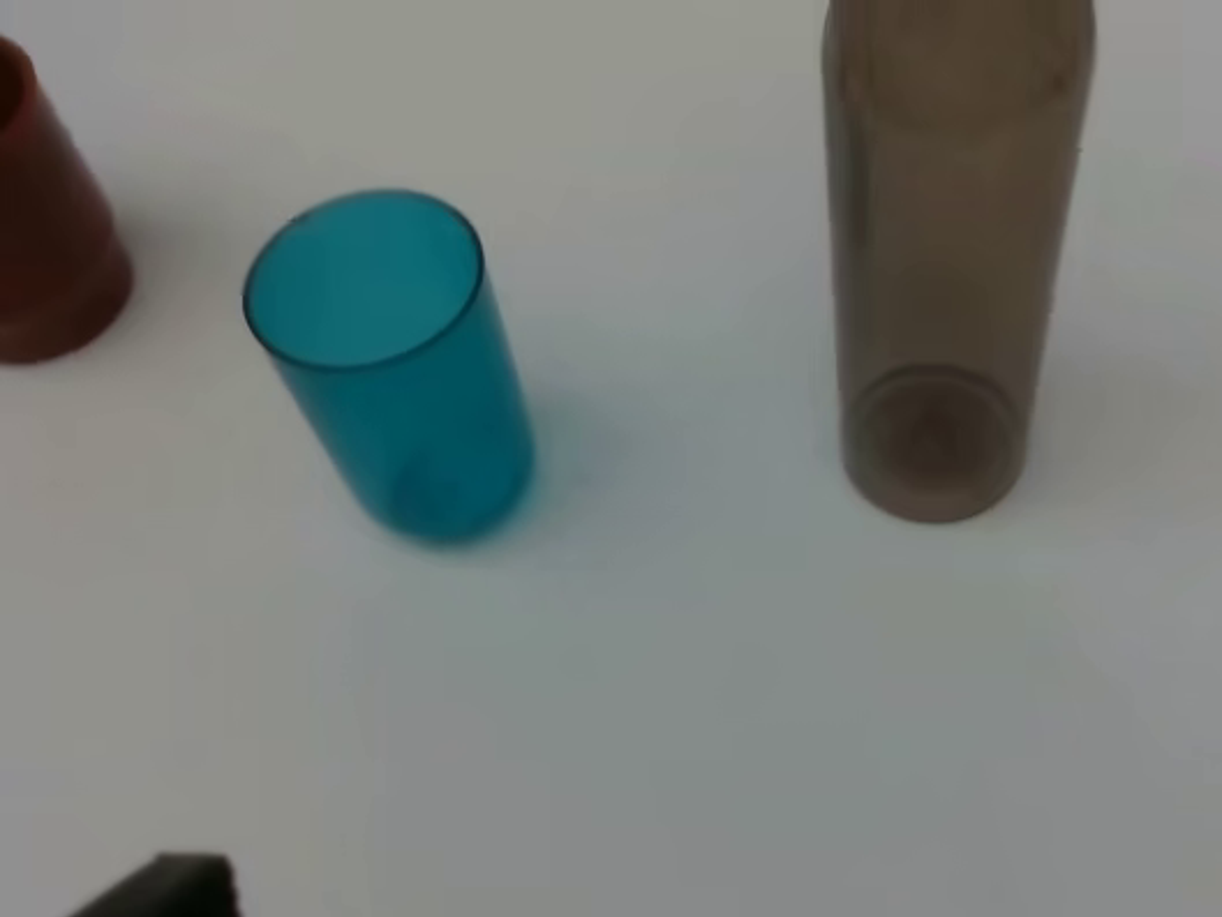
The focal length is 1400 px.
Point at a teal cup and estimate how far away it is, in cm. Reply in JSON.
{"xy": [396, 368], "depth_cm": 38.4}
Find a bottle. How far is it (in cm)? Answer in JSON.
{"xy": [945, 257], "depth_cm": 35.1}
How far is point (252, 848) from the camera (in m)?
0.40
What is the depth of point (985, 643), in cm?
43.3
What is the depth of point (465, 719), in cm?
42.5
